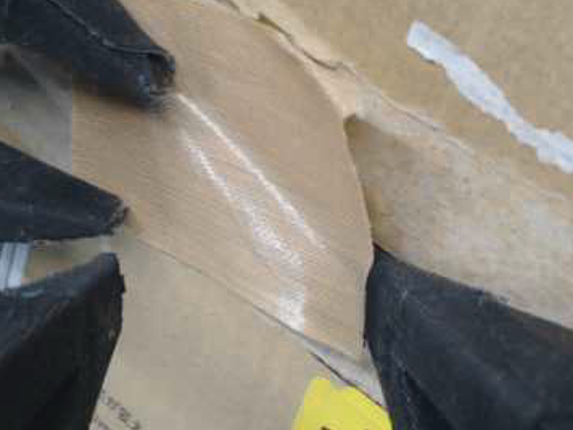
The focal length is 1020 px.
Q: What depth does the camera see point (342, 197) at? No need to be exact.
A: It's 12 cm away.
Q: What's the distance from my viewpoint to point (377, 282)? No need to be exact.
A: 14 cm.
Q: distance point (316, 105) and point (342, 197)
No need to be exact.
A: The distance is about 1 cm.
